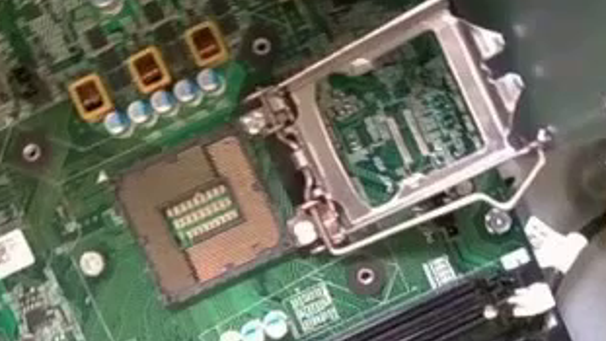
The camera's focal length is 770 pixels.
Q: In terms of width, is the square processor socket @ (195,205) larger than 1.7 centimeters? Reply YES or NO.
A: YES
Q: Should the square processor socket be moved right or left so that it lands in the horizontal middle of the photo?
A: right
